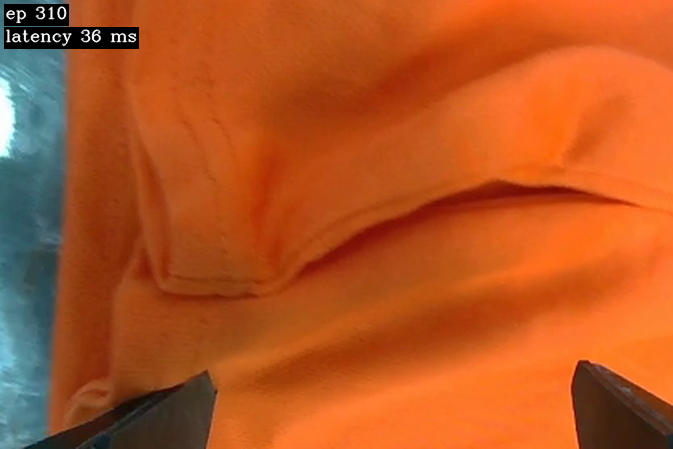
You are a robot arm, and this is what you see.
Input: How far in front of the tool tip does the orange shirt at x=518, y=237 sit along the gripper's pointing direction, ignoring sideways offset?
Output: approximately 0.036 metres
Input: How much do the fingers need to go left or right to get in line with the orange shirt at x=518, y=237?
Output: right 0.033 metres
